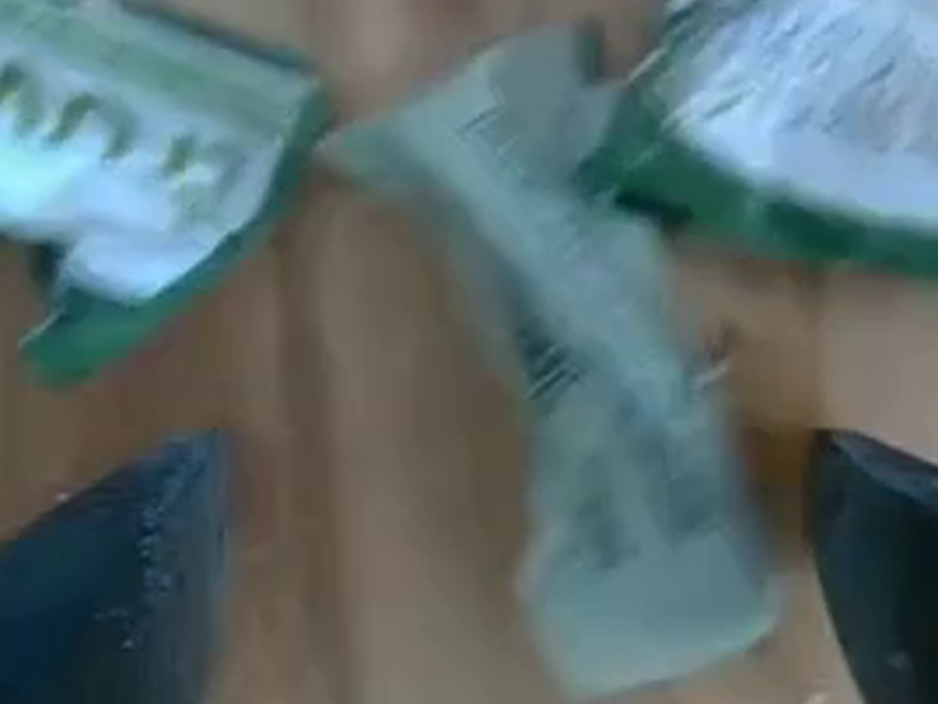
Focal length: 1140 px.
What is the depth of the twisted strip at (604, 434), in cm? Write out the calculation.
Real size ≈ 6.1 cm
Edges: (455, 73), (701, 668)
Size in the image = √((701 − 455)² + (668 − 73)²) = 644 px
Depth = focal length × real size / size in the image = 1140 × 6.1 / 644 = 10.8 cm
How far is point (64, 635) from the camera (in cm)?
6.8
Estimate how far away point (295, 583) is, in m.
0.113
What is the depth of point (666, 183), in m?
0.103
